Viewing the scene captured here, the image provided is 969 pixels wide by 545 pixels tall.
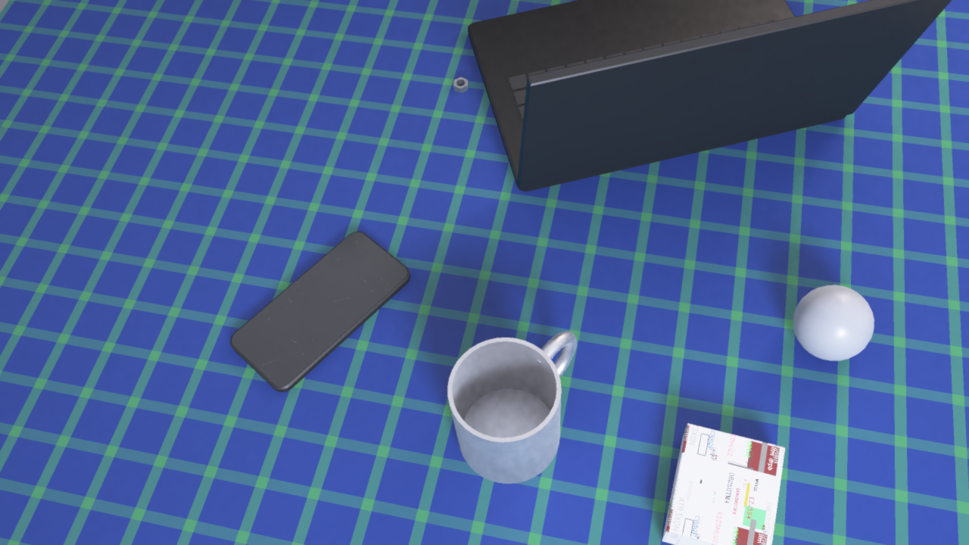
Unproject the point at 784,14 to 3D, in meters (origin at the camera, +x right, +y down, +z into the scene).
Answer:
(0.289, -0.248, 0.869)

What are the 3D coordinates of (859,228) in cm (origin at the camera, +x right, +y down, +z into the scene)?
(31.3, -3.6, 75.2)

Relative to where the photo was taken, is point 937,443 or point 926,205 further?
point 926,205

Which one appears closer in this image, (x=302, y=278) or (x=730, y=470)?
(x=730, y=470)

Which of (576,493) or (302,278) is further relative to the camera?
(302,278)

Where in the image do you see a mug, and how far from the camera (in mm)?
(509,405), 684 mm

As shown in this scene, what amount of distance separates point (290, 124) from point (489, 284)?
0.857ft

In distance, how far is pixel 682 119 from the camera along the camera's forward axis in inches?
28.46

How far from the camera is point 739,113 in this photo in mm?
739

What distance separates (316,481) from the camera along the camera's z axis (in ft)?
2.187

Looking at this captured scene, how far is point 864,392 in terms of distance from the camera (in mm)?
677

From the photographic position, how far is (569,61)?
0.854 metres

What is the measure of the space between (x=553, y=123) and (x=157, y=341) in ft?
1.202

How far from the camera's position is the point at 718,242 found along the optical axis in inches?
29.65

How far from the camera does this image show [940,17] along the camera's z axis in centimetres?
87.0

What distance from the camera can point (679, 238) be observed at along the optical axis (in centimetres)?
75.8

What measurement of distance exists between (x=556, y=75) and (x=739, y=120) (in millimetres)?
223

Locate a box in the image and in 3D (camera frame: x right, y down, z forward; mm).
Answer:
[724, 490], at (164, 149, 616)

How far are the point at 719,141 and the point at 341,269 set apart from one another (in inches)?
13.62
